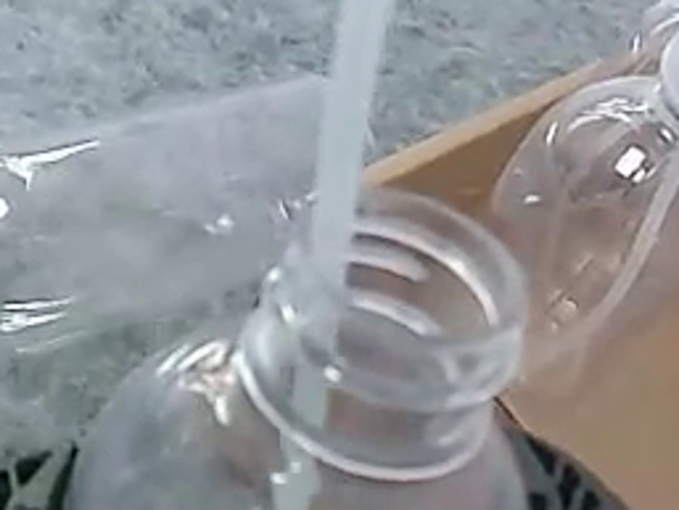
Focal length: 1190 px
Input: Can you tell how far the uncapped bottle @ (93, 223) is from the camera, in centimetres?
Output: The uncapped bottle @ (93, 223) sits about 27.8 cm away.
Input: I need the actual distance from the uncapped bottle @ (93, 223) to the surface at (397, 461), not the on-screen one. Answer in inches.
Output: About 7.2 in.
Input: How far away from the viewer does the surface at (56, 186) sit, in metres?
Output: The depth is 0.280 m.
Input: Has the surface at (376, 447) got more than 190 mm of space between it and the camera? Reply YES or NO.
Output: NO
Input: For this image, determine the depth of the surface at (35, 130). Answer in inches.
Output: The depth is 11.2 in.
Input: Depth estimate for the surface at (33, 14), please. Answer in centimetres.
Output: Maybe 30.8 cm.
